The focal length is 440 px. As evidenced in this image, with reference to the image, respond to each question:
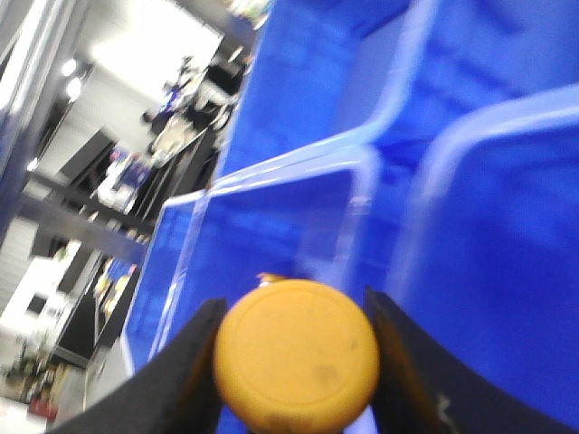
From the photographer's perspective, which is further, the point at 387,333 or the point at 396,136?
the point at 396,136

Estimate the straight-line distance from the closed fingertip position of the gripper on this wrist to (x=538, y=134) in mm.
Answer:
123

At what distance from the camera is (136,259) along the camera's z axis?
1095mm

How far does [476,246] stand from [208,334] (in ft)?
0.504

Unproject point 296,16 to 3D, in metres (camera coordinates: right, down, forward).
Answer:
(0.015, -0.294, 0.694)

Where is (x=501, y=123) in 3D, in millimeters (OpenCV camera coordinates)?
(89, -34, 186)

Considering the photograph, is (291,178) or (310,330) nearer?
(310,330)

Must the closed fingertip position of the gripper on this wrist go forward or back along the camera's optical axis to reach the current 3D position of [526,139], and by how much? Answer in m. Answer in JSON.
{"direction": "forward", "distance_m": 0.061}

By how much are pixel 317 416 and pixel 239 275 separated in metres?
0.569

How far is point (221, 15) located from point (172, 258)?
2.113ft

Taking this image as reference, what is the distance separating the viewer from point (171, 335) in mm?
609

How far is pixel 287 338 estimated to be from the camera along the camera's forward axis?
9.8cm

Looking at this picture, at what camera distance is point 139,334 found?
104.6cm

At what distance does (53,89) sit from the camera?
1.009 meters

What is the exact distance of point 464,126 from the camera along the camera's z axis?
206mm

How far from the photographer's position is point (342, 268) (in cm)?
25.2

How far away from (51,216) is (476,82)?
3.253 ft

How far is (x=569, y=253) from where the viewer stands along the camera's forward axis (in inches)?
9.03

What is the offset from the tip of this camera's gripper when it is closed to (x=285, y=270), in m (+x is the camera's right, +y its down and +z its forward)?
(-0.005, 0.066, 0.561)

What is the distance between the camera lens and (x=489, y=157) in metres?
0.198

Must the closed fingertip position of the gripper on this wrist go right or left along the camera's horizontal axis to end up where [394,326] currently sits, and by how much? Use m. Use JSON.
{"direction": "right", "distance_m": 0.019}

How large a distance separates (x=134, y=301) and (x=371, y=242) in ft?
3.019

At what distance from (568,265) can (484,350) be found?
0.068 metres

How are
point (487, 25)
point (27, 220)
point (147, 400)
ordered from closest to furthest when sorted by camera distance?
point (147, 400) < point (487, 25) < point (27, 220)

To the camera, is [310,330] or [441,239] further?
[441,239]

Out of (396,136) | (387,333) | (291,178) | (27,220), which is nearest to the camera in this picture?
(387,333)

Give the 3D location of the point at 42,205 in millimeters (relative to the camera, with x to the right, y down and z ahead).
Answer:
(-550, -2, 1014)
